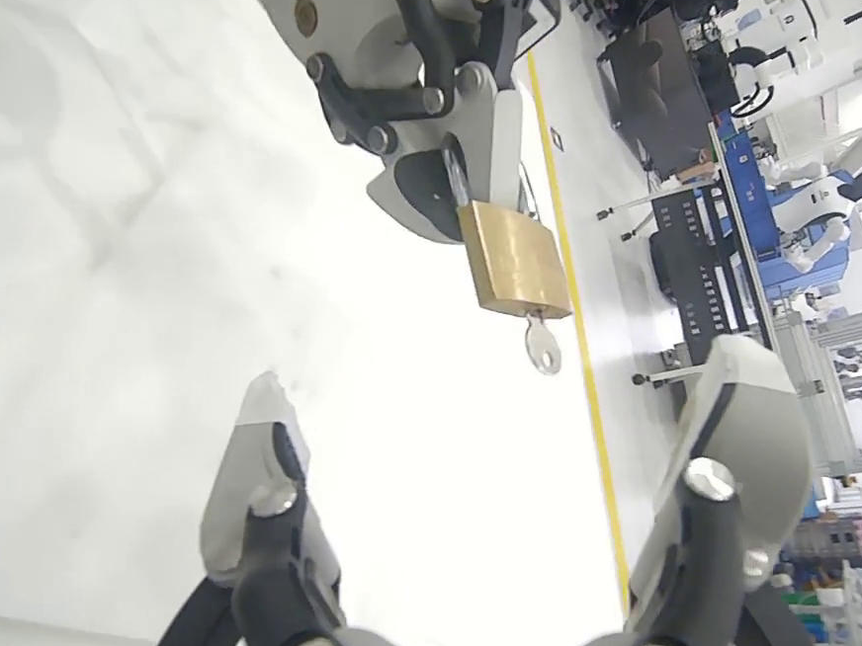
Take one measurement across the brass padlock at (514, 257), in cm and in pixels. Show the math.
Real size ≈ 3.7 cm
Edge pixels: (502, 207), (529, 317)
Size in pixels = √((529 − 502)² + (317 − 207)²) = 113 px
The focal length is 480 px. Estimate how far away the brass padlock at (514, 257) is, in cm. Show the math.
Distance = focal length × real size / size in pixels = 480 × 3.7 / 113 = 15.7 cm
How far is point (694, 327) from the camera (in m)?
2.75
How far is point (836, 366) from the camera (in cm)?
273.6
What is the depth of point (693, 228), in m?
2.81
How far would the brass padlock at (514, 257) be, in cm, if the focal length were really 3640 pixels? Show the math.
Distance = focal length × real size / size in pixels = 3640 × 3.7 / 113 = 119.2 cm
